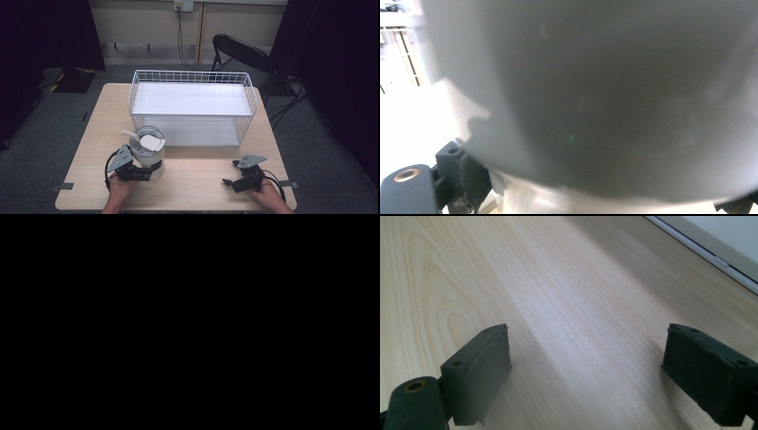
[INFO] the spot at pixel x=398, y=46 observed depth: 119.5 cm
